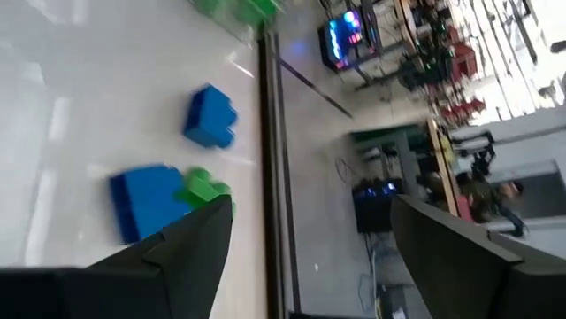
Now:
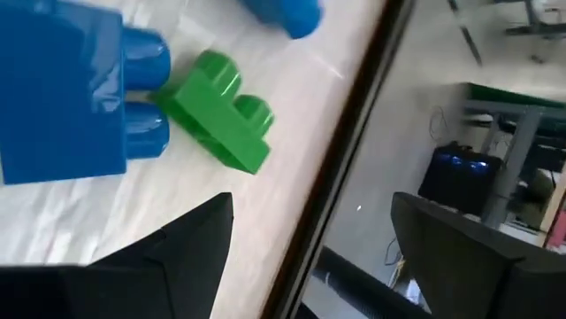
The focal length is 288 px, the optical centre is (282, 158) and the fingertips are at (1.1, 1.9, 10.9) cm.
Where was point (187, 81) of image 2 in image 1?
[192, 182]
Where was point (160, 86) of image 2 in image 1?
[182, 188]
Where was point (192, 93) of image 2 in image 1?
[197, 186]
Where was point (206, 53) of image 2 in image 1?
[192, 168]
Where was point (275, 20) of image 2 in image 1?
[213, 144]
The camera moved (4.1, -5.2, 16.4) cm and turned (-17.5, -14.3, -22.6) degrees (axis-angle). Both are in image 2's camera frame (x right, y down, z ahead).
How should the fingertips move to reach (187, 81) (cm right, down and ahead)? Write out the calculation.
Same point in image 1: (192, 182)
Lens distortion: small
With the camera's turn undone = (192, 182) rotated by (17.5, 14.3, 22.6) degrees = (279, 73)
Parallax in x = 279 - 187 = 92 px
Pixels from centre = 279 - 282 = -3 px
Depth = (focal length * move right - pixels from centre * move ahead) / parallax = (288 * 4.1 - (-3) * 16.4) / 92 = (1180.8 - (-49.2)) / 92 = 1230 / 92 = 13.4 cm
Right of the camera = (x - centre x) * depth / focal length = (187 - 282) * 13.4 / 288 = -4.4 cm
Down from the camera = (y - centre y) * depth / focal length = (81 - 158) * 13.4 / 288 = -3.6 cm
Offset = (right, down, depth) - fingertips = (-4.4, -3.6, 13.4) - (1.1, 1.9, 10.9) = (-5.5, -5.5, 2.5) cm
Between the fingers? no
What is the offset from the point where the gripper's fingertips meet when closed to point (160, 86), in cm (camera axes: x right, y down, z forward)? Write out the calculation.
Same point in image 1: (182, 188)
Lens distortion: small
With the camera's turn undone = (182, 188) rotated by (17.5, 14.3, 22.6) degrees = (268, 75)
Parallax in x = 268 - 160 = 108 px
Pixels from centre = 268 - 282 = -14 px
Depth = (focal length * move right - pixels from centre * move ahead) / parallax = (288 * 4.1 - (-14) * 16.4) / 108 = (1180.8 - (-229.6)) / 108 = 1410.4 / 108 = 13.1 cm
Right of the camera = (x - centre x) * depth / focal length = (160 - 282) * 13.1 / 288 = -5.5 cm
Down from the camera = (y - centre y) * depth / focal length = (86 - 158) * 13.1 / 288 = -3.3 cm
Offset = (right, down, depth) - fingertips = (-5.5, -3.3, 13.1) - (1.1, 1.9, 10.9) = (-6.6, -5.2, 2.2) cm
Between the fingers? no
